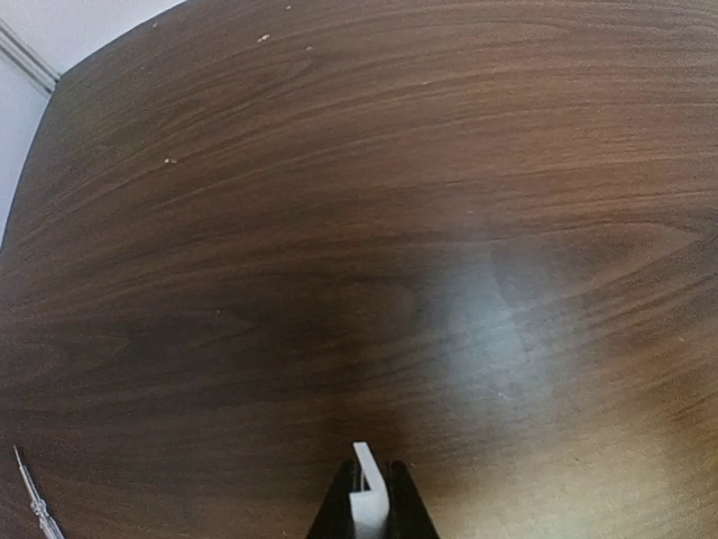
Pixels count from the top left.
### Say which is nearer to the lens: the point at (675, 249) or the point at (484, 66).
the point at (675, 249)

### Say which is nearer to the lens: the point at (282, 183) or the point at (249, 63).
the point at (282, 183)

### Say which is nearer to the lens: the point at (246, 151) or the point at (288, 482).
the point at (288, 482)

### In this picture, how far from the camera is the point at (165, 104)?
about 281 millimetres

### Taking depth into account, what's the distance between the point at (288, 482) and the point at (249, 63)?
about 310 millimetres

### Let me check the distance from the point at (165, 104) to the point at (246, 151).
about 126 millimetres

